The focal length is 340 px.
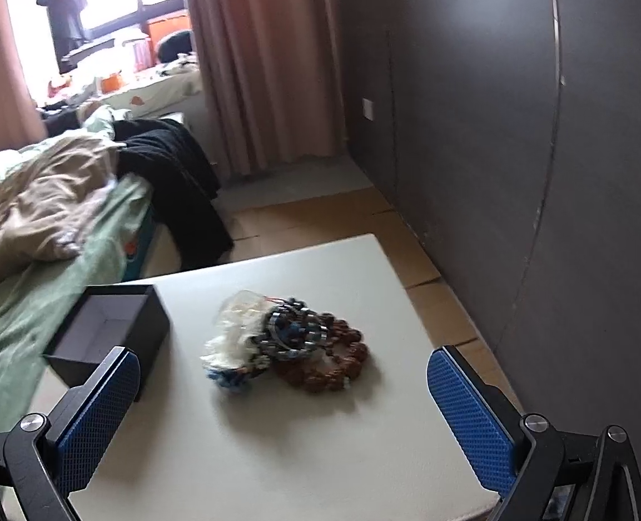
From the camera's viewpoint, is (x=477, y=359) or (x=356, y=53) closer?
(x=477, y=359)

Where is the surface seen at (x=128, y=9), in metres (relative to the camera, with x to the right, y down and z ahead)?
(-1.400, -1.929, 1.774)

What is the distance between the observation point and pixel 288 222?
4.480ft

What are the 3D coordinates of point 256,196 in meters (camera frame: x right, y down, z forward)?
(-0.300, -0.305, 1.584)

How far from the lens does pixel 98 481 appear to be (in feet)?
0.661

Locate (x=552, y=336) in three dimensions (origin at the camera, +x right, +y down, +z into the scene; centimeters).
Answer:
(44.3, 14.3, 52.8)

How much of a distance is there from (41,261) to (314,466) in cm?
58.9

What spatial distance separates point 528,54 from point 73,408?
2.212 feet

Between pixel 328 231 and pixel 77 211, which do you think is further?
pixel 328 231

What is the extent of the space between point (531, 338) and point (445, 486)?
52.9cm

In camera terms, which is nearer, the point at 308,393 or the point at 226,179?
the point at 308,393

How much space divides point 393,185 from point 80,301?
115.3 cm

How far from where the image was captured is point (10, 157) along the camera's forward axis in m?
0.916

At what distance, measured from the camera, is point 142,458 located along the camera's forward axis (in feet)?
0.745

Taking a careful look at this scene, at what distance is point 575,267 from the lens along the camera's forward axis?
0.454 m

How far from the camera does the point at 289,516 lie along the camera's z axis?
19.2 cm

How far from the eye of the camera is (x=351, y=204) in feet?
4.657

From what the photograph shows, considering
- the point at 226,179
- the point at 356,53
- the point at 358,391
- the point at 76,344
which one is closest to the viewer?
the point at 358,391

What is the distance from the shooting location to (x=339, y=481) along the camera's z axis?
0.212m

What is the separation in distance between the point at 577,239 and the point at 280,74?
4.829ft

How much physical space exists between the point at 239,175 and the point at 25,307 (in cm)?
142.7

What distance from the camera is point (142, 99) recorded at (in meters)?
1.474

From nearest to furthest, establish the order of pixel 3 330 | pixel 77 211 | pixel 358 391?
pixel 358 391
pixel 3 330
pixel 77 211
